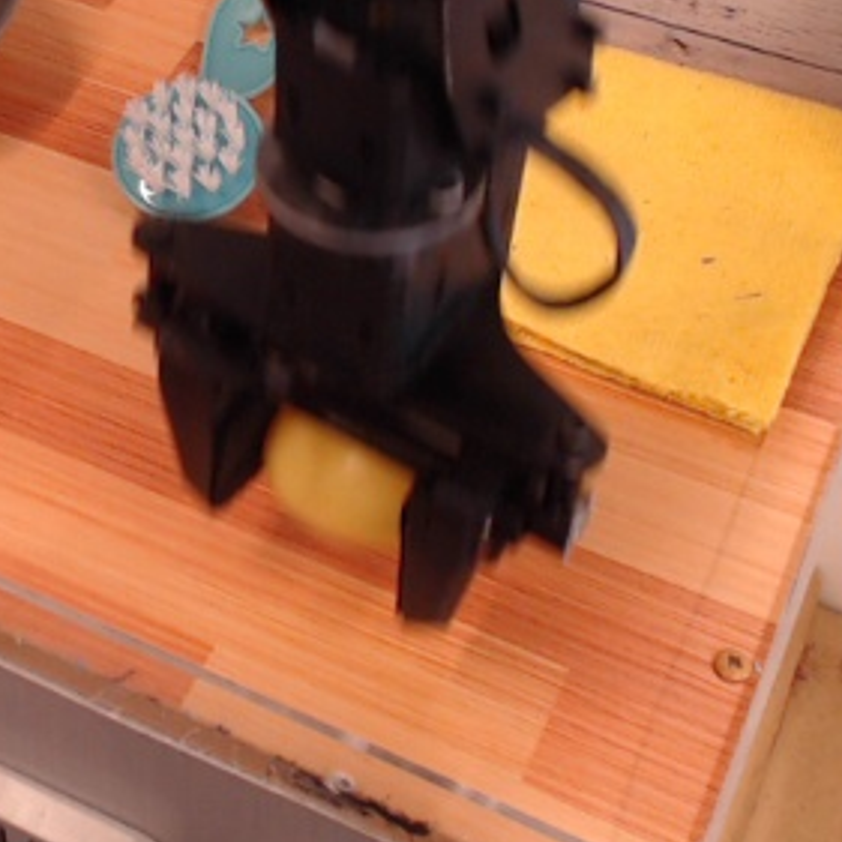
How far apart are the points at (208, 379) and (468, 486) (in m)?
0.057
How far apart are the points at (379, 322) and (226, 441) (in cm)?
7.2
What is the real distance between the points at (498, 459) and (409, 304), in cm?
4.0
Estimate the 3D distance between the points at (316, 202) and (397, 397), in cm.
4.8
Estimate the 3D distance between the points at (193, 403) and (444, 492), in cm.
5.9
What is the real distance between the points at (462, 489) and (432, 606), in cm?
3.8
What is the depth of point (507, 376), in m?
0.340
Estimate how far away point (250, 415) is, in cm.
38.9
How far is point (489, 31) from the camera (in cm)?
27.3
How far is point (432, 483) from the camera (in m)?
0.345
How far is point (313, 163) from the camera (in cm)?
31.0
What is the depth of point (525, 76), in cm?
29.0
